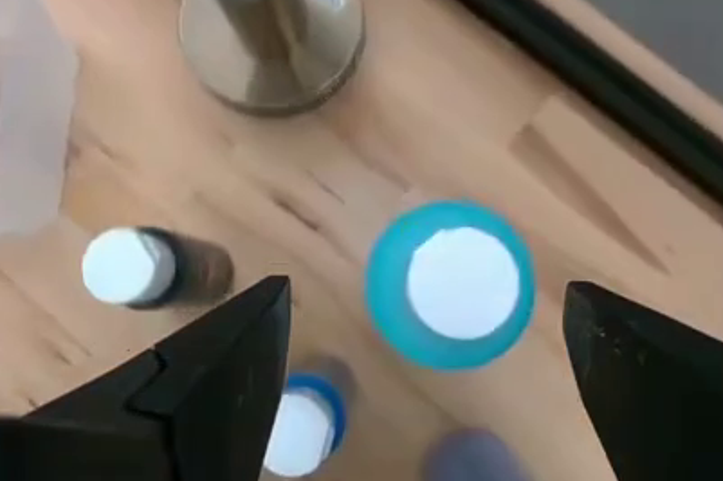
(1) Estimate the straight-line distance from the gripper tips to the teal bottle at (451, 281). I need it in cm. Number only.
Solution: 3.6
